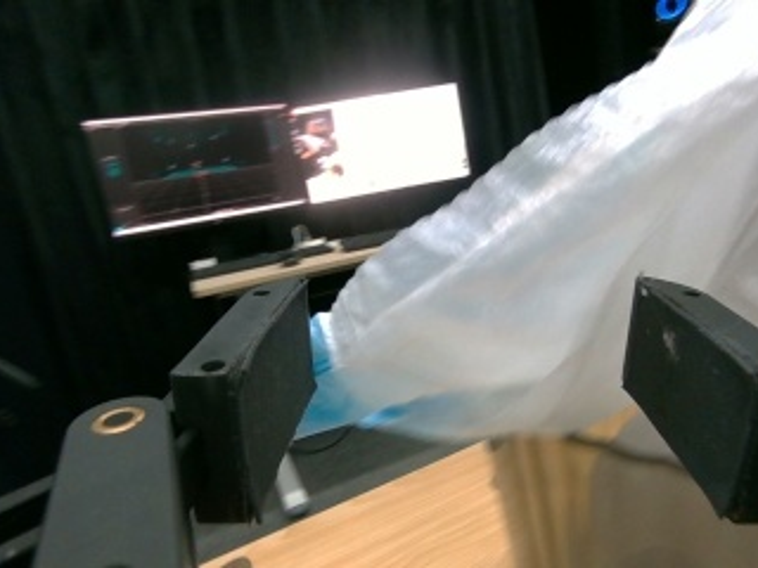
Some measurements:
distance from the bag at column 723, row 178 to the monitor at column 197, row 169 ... 1.703 meters.
